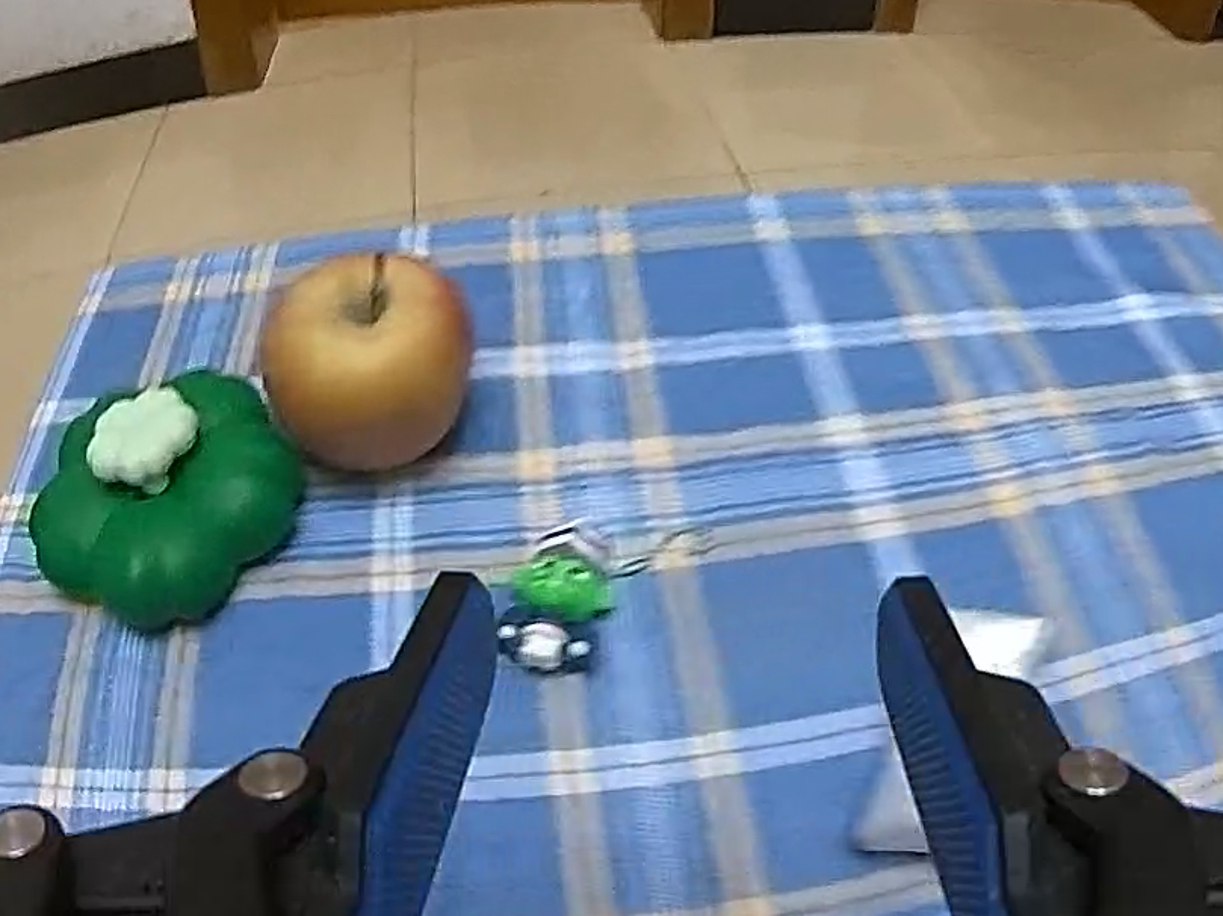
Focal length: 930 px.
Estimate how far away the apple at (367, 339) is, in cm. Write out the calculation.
Actual size ≈ 6.8 cm
Edges: (349, 470), (380, 250)
Size in pixels = √((380 − 349)² + (470 − 250)²) = 222 px
Depth = focal length × actual size ÷ size in pixels = 930 × 6.8 ÷ 222 = 28.5 cm
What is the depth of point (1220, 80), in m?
1.89
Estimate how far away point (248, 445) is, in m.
0.27
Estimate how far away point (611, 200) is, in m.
1.36
